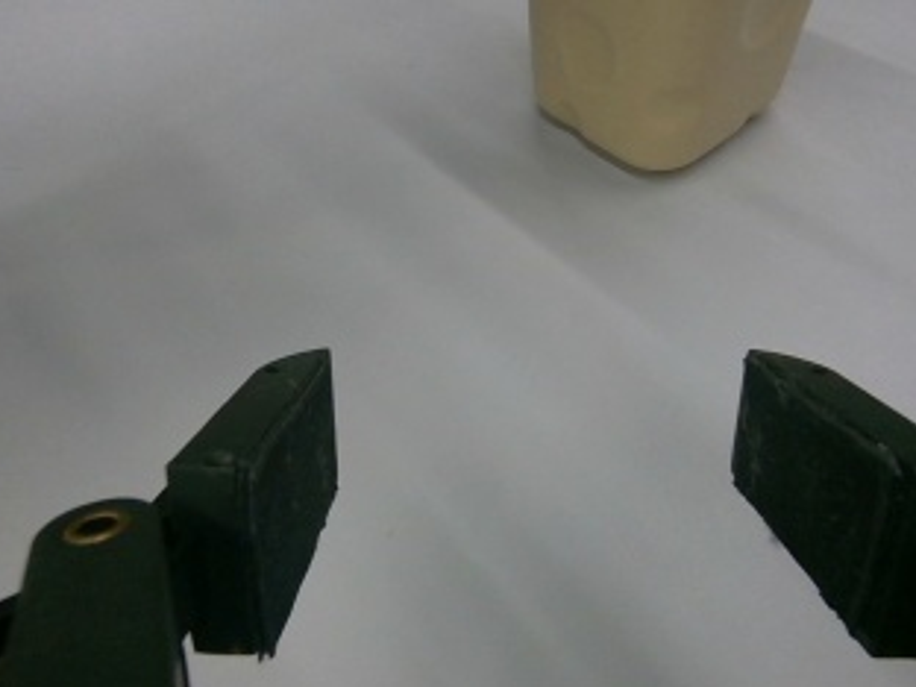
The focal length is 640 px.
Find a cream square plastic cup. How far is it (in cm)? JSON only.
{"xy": [662, 71], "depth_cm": 20.3}
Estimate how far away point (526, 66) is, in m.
0.296
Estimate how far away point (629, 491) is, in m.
0.182
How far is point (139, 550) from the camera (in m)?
0.061
